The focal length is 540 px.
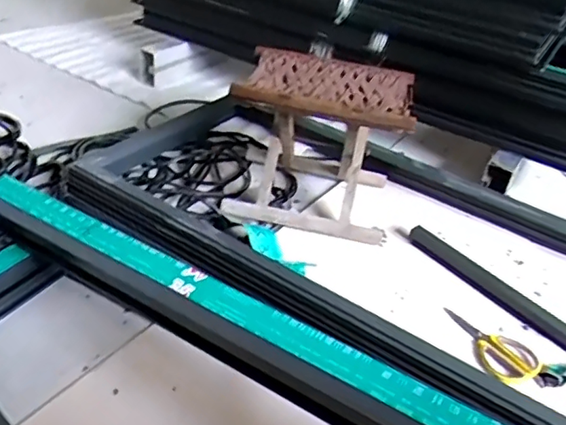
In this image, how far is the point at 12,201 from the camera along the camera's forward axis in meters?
0.816

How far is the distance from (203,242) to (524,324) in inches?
21.94

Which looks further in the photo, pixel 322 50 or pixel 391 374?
pixel 322 50

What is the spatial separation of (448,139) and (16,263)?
94.9 cm

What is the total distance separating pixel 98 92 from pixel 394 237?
92.1 centimetres

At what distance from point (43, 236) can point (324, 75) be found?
0.585m

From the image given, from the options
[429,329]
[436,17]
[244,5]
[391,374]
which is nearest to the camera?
[391,374]

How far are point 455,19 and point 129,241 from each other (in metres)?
0.790

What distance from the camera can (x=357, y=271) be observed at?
40.63 inches

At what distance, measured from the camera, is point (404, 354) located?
0.763 metres

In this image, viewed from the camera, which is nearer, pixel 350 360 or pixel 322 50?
pixel 350 360

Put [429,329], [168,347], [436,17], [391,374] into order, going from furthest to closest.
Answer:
[436,17]
[429,329]
[168,347]
[391,374]

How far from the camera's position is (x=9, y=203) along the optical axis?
0.812 m

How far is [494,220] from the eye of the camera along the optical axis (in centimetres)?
114.4

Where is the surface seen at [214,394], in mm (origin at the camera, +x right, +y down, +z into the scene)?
(-94, 250, 742)

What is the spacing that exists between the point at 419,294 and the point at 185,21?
1123 millimetres

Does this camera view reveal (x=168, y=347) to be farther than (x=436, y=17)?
No

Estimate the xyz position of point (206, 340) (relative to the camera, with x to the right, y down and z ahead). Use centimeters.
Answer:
(-9.2, 15.4, 65.3)

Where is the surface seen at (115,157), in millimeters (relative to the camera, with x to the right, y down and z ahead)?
(-381, -126, 1228)

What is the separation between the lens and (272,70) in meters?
1.047

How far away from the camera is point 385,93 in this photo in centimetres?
101.4

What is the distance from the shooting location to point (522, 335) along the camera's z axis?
89.1 cm

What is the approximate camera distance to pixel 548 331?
35.25 inches
